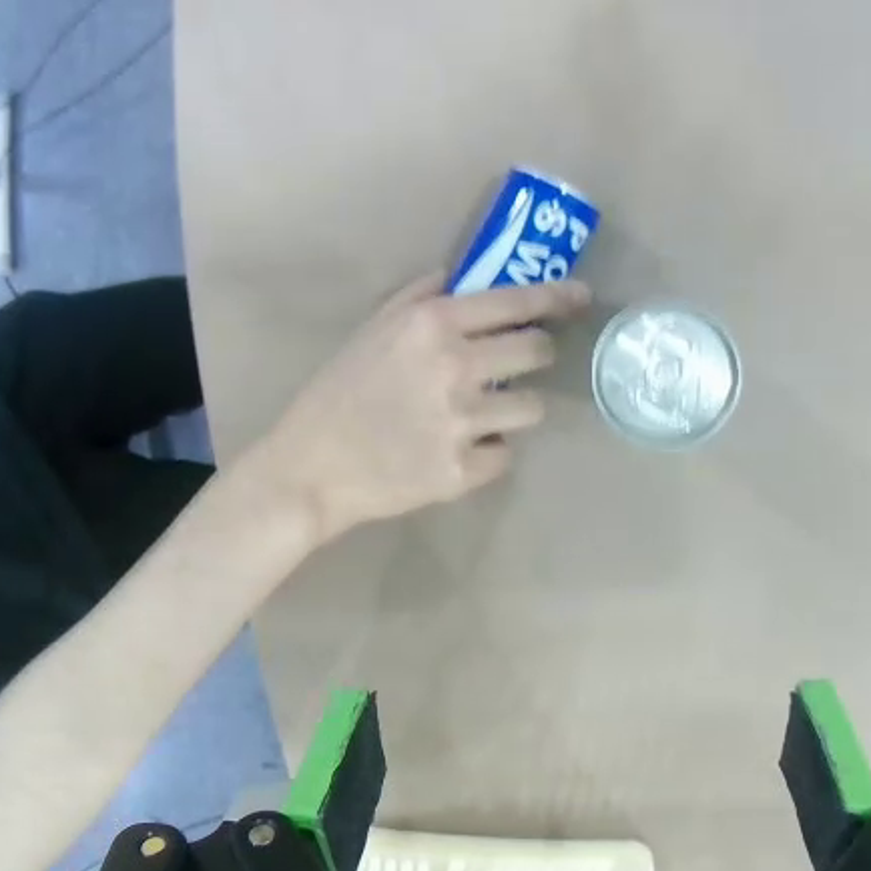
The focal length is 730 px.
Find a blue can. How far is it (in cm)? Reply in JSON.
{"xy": [538, 225], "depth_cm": 32.4}
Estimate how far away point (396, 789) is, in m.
0.455
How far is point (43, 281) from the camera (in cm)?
142.7
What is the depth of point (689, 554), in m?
0.389
